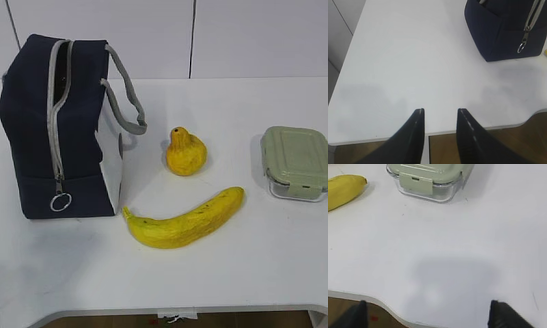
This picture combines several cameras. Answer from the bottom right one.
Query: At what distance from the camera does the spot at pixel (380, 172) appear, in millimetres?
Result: Roughly 488 mm
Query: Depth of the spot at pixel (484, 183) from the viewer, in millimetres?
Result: Roughly 471 mm
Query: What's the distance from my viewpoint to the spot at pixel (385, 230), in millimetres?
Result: Roughly 414 mm
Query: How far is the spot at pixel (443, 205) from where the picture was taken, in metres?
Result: Roughly 0.444 m
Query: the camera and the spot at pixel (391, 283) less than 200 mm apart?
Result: No
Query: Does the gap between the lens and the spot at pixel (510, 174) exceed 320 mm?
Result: Yes
